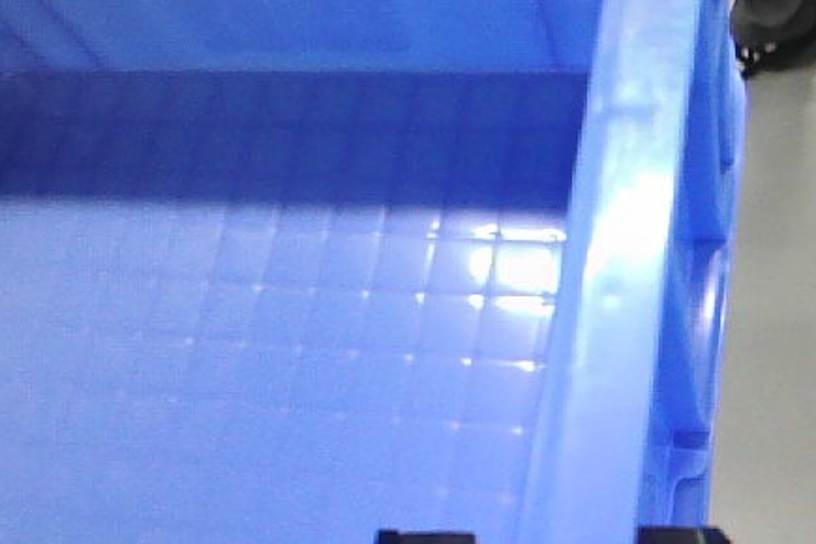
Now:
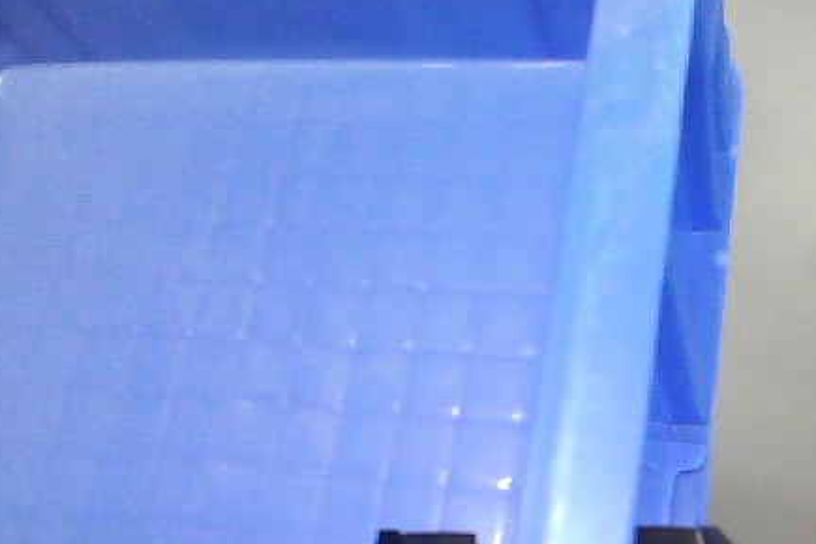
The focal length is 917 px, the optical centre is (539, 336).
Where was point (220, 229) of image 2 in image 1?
[226, 231]
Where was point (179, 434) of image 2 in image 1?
[185, 434]
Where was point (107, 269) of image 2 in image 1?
[114, 270]
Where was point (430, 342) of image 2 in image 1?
[434, 343]
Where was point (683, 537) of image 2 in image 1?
on the gripper
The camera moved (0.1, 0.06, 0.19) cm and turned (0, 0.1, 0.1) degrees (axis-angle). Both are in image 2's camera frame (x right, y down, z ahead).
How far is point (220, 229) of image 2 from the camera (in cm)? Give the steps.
In image 1: (226, 231)
Lens distortion: small
Without the rotation = (226, 231) rotated by (0, -0.1, -0.1) degrees = (224, 231)
Parallax in x = 224 - 220 = 4 px, too small to triangulate
Estimated depth ≈ 33.6 cm
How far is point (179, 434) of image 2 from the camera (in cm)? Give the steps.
In image 1: (185, 434)
Lens distortion: small
Without the rotation = (185, 434) rotated by (0, -0.1, -0.1) degrees = (183, 435)
Parallax in x = 183 - 179 = 4 px, too small to triangulate
Estimated depth ≈ 32.0 cm
